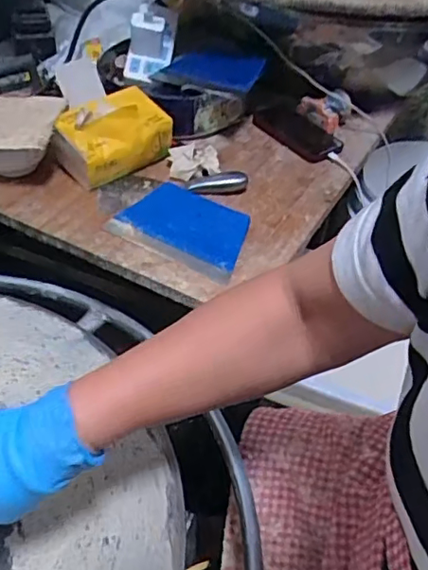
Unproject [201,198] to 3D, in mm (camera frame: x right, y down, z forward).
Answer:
(-18, -124, 830)

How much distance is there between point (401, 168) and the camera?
114.5 centimetres

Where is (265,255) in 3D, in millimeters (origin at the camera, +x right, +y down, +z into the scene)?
(70, -38, 767)

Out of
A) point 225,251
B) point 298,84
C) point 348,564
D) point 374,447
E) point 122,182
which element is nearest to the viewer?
point 348,564

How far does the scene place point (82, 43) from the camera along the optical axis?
109.9 centimetres

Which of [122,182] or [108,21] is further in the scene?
[108,21]

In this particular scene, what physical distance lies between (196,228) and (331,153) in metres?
0.30

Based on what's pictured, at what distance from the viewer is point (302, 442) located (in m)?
0.61

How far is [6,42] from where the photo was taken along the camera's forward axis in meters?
1.23

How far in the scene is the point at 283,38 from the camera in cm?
101.2

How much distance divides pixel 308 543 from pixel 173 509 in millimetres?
181

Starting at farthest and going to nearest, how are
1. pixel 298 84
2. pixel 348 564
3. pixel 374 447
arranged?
pixel 298 84
pixel 374 447
pixel 348 564

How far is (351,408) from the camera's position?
2.489 ft

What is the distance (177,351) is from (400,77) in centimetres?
83.7

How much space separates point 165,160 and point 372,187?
44.2 centimetres

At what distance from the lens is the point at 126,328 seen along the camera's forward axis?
27.61 inches

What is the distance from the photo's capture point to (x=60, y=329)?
2.062 ft

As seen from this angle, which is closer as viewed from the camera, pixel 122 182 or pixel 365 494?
pixel 365 494

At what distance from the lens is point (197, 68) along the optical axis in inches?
37.08

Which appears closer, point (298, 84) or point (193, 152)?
point (193, 152)

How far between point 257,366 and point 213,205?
0.44m

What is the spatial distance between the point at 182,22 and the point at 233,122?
0.24 meters

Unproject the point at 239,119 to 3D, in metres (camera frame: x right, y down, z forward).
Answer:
(0.043, -0.279, 0.986)
